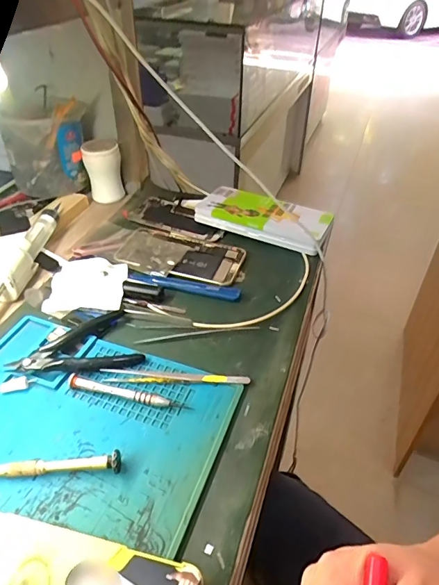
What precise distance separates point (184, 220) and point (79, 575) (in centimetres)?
45.5

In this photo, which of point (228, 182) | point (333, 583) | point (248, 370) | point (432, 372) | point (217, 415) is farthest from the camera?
point (228, 182)

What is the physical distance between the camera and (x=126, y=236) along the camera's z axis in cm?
58.7

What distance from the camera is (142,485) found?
1.063 feet

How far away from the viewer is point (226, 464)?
340 mm

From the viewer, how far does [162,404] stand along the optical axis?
1.228 feet

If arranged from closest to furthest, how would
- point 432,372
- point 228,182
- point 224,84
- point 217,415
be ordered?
point 217,415 → point 432,372 → point 224,84 → point 228,182

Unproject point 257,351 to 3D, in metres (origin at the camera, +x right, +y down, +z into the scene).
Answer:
(0.038, 0.059, 0.429)

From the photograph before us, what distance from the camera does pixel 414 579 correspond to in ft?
0.644

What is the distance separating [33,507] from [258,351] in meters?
0.232

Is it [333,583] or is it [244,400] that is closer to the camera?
[333,583]

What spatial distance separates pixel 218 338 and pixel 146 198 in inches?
12.30

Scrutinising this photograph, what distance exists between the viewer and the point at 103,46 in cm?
46.0

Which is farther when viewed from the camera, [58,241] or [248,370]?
[58,241]

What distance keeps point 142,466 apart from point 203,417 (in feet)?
0.212

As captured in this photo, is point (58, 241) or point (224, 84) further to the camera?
point (224, 84)

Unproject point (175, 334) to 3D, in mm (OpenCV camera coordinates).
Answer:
(-46, 44, 443)

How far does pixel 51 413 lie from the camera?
0.371 metres

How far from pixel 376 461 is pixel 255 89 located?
3.742 feet

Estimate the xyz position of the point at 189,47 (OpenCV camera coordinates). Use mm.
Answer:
(-79, -654, 1141)

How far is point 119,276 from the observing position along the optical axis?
50.2cm

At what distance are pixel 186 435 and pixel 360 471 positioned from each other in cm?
96.8

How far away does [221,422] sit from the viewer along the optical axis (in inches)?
14.36
